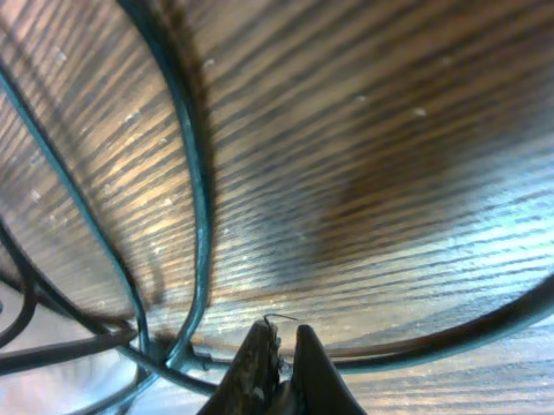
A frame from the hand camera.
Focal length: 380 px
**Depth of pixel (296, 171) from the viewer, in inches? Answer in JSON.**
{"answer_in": 3.2}

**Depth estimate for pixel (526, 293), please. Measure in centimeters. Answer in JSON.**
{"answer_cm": 7.8}

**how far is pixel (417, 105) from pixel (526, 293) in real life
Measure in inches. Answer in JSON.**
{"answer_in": 1.9}

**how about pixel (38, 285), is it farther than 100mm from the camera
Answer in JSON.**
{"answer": true}

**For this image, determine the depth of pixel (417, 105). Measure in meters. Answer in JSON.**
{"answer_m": 0.063}

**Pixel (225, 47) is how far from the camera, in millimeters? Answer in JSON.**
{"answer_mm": 70}

